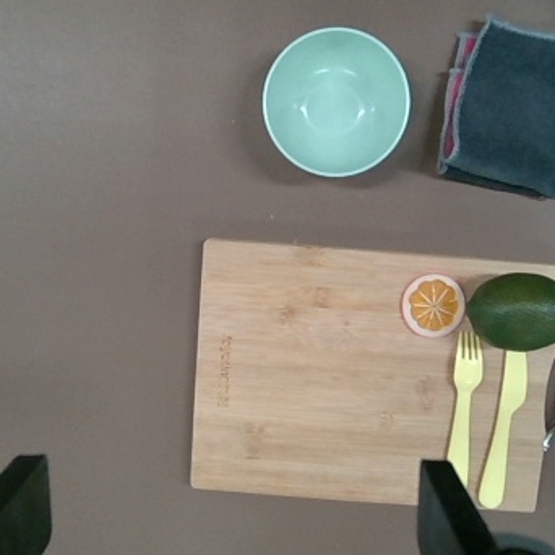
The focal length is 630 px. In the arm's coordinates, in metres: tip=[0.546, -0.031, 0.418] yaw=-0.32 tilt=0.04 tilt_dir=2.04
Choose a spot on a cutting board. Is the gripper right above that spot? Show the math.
Cutting board: at (377, 364)
Where the gripper would land: (277, 271)
Gap right in the picture ≈ 0.091 m
Gap up in the picture ≈ -0.087 m
Picture right, in the arm's axes = (cos(yaw), sin(yaw)) = (cos(-0.32), sin(-0.32)) = (0.949, -0.315)
Picture up, in the arm's axes = (-sin(yaw), cos(yaw)) = (0.315, 0.949)
Move = gap right × picture right + gap up × picture up = 0.091 × (0.949, -0.315) + (-0.087) × (0.315, 0.949) = (0.059, -0.111) m
Target = tip + move = (0.546, -0.031) + (0.059, -0.111) = (0.605, -0.142) m
Distance to move = √(0.059² + (-0.111)²) = 0.126 m
Lined up (within 0.02 m)? 0.126 ≥ 0.02, so no
